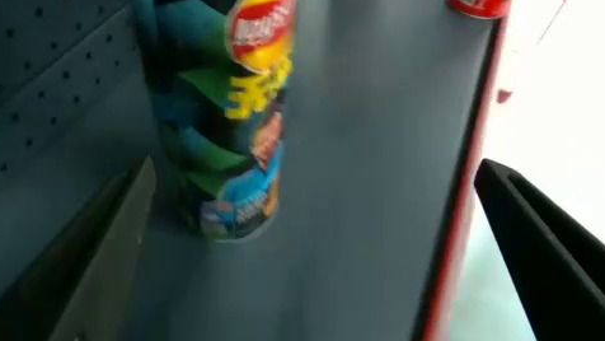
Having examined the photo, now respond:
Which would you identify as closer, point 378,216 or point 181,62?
point 181,62

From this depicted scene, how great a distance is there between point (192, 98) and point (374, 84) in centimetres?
24.3

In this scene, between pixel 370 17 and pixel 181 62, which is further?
pixel 370 17

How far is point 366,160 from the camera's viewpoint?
330 mm

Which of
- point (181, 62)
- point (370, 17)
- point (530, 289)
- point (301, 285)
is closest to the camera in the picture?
point (530, 289)

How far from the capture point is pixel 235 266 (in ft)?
0.876

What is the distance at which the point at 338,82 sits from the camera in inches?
15.26

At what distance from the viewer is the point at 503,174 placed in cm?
11.8

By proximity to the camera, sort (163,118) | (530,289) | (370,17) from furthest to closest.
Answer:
(370,17) → (163,118) → (530,289)

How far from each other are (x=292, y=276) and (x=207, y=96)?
13.7 cm

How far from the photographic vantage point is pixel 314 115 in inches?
14.11

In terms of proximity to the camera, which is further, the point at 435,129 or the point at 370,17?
the point at 370,17

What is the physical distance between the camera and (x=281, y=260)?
0.894 feet

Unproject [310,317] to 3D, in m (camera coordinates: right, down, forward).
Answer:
(0.005, 0.089, 0.250)

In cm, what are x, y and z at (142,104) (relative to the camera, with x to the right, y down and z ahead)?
(-13.5, -5.5, 35.0)

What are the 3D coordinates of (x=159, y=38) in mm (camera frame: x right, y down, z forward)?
(-55, -50, 161)

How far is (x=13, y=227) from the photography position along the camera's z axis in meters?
0.271

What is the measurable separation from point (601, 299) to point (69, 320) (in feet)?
0.325

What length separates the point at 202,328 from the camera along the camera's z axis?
0.791ft

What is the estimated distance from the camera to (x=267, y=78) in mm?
181

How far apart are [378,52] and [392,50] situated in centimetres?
1.6

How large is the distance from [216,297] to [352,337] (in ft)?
0.282

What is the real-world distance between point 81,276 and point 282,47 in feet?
0.416
